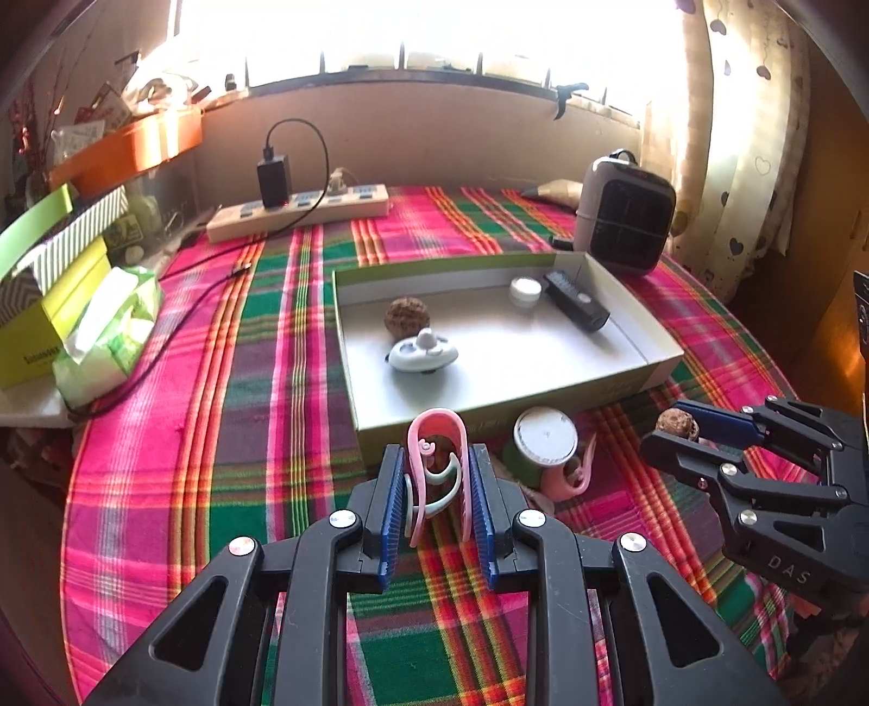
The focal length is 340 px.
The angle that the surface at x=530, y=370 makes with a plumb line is 89°.
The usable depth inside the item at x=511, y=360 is 0.035 m.
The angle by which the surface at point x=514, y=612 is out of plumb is 90°.
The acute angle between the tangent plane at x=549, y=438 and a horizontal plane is 1°.
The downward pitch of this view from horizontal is 44°.
